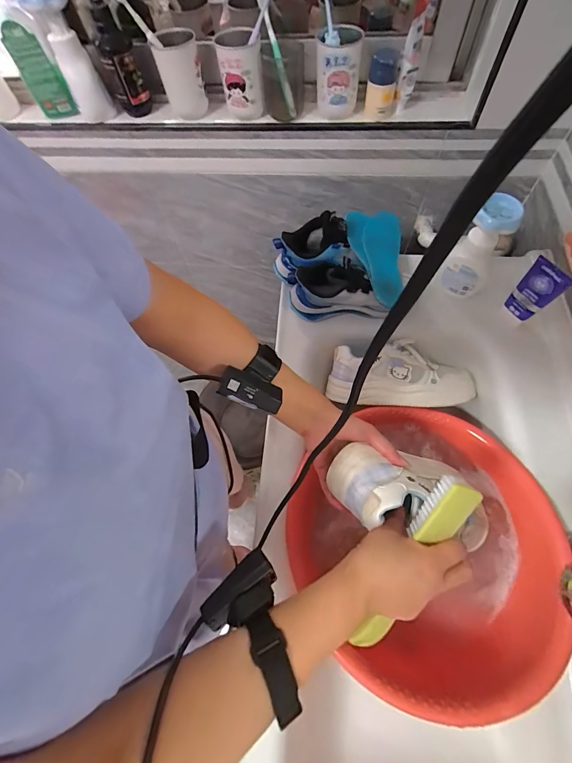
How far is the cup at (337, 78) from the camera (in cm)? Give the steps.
Endpoints: (340, 24), (340, 120)
Actual size ~ 16.9 cm
Size in pixels = 120 - 24 = 96 px
Focal length ~ 350 px
Depth = focal length * actual size / size in pixels = 350 * 16.9 / 96 = 61.6 cm
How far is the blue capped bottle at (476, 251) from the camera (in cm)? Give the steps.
Endpoints: (515, 197), (451, 295)
Actual size ~ 19.8 cm
Size in pixels = sqrt((515 - 451)**2 + (295 - 197)**2) = 117 px
Depth = focal length * actual size / size in pixels = 350 * 19.8 / 117 = 59.2 cm
